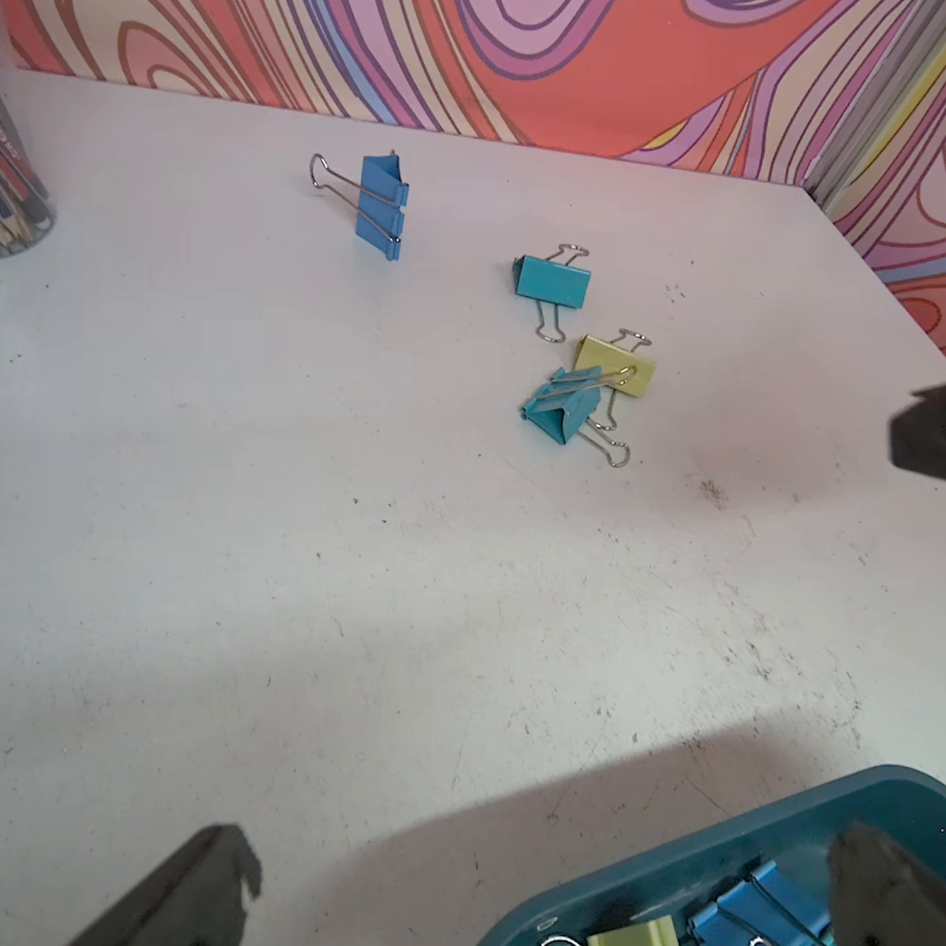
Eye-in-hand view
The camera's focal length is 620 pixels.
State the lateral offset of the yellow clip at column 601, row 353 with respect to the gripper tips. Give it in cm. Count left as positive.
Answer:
-4.6
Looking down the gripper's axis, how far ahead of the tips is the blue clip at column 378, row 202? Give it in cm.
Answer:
37.7
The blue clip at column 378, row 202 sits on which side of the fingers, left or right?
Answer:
left
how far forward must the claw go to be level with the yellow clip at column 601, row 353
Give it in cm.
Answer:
34.8
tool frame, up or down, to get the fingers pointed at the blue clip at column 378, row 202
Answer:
up
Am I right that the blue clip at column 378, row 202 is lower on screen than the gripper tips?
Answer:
no
